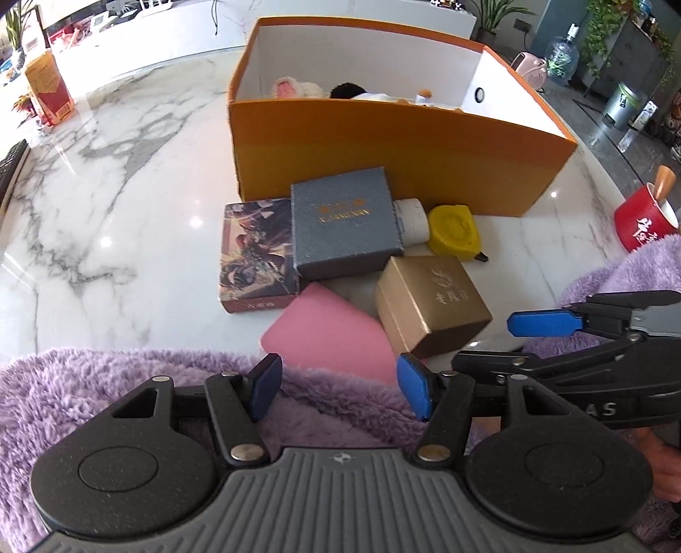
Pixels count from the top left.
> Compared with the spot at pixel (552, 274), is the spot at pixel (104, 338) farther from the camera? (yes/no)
No.
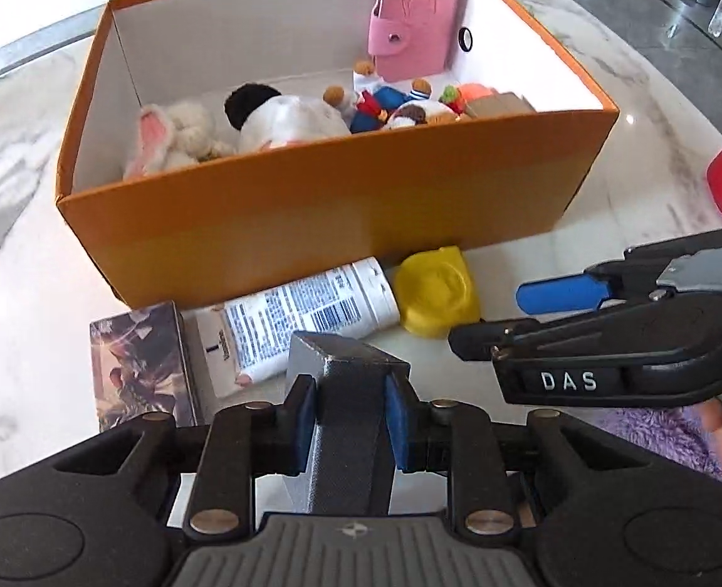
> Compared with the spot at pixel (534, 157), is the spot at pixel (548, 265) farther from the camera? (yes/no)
Yes.
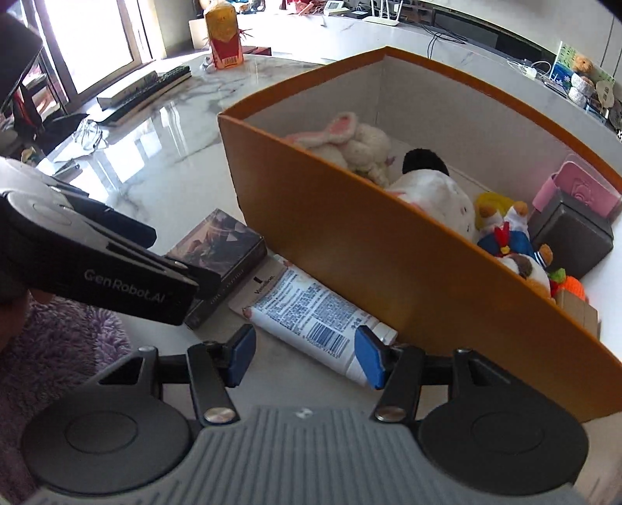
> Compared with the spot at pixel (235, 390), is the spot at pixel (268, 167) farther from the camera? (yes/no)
No.
